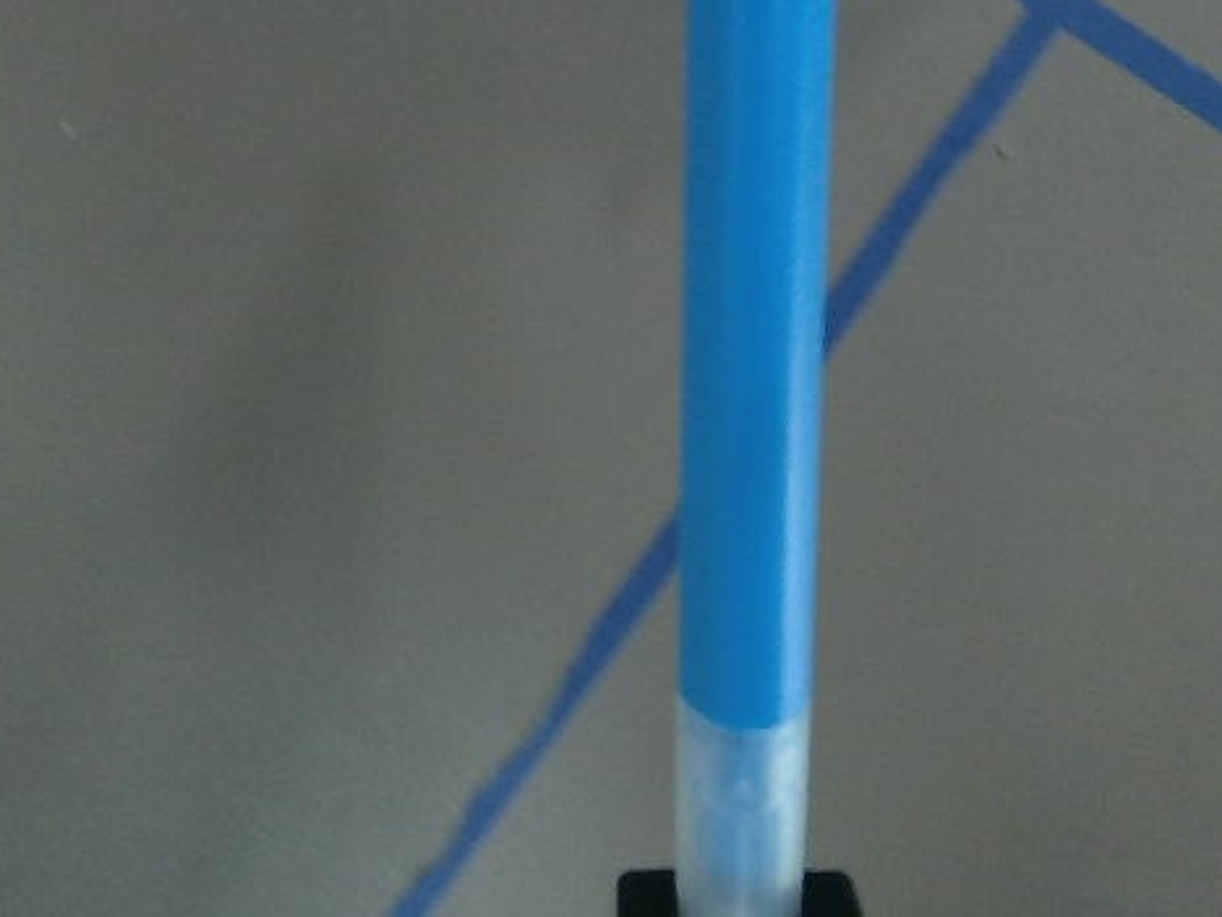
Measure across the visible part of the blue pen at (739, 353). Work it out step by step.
True size ≈ 1.4 cm
Endpoints: (685, 353), (821, 355)
Size in pixels = √((821 - 685)² + (355 - 353)²) = 136 px
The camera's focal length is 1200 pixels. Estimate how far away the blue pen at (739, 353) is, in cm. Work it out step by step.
Distance from the camera = focal length · true size / size in pixels = 1200 · 1.4 / 136 = 12.4 cm
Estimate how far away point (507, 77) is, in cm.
29.5
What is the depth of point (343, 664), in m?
0.321
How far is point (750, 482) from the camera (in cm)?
12.4
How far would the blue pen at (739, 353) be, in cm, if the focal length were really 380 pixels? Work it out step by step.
Distance from the camera = focal length · true size / size in pixels = 380 · 1.4 / 136 = 3.9 cm
